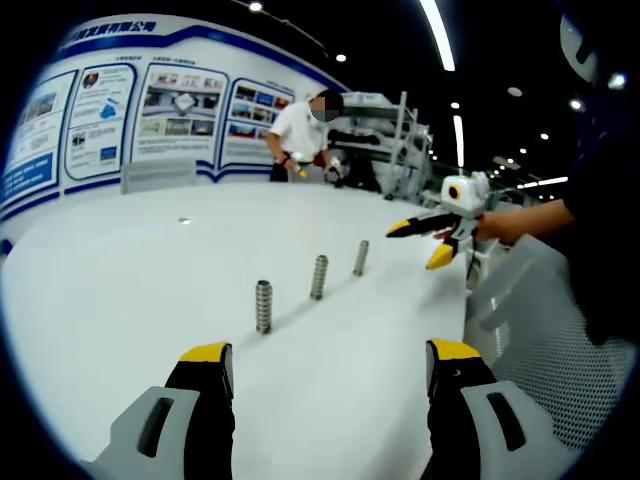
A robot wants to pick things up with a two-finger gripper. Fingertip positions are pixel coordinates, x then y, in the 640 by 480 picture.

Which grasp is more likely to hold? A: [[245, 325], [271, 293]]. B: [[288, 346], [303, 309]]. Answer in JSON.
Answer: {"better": "A", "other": "misses"}

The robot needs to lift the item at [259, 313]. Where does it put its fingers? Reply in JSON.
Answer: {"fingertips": [[242, 300], [287, 318]]}

